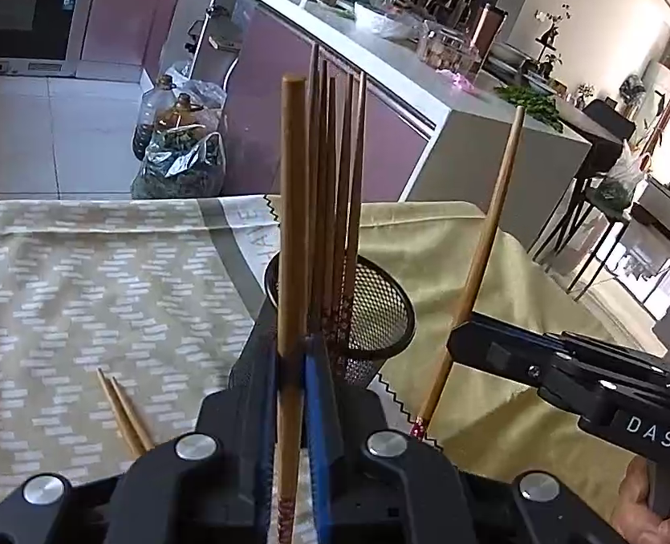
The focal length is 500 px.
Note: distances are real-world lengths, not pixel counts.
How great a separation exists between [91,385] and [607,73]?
6.657 m

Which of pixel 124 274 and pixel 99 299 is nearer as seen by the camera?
pixel 99 299

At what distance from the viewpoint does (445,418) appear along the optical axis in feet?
1.193

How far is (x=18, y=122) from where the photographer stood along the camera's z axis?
1639 millimetres

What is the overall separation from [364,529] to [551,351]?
5.82 inches

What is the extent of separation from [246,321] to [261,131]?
1068 mm

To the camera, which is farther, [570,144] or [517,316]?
[570,144]

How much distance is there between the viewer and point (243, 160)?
4.724 feet

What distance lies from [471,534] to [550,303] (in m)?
0.553

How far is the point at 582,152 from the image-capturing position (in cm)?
115.4

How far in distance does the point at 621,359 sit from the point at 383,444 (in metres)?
0.184

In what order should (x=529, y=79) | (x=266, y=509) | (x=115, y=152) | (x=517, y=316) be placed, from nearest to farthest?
(x=266, y=509) < (x=517, y=316) < (x=115, y=152) < (x=529, y=79)

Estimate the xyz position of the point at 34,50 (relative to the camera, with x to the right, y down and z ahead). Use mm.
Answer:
(-1427, -1037, 1867)

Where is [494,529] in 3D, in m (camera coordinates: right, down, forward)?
(0.027, 0.043, 0.071)

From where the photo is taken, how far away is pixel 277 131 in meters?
1.266

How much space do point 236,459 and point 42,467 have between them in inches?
8.05

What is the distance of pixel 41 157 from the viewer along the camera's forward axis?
5.063 feet

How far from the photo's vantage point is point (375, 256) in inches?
19.42

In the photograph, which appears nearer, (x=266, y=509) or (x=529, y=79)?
(x=266, y=509)

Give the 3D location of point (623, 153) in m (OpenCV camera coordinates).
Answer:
(1.542, -0.577, 2.238)

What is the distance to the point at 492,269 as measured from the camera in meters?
0.571

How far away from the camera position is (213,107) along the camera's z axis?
1599 mm

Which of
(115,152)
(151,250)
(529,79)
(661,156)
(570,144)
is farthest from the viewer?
(661,156)
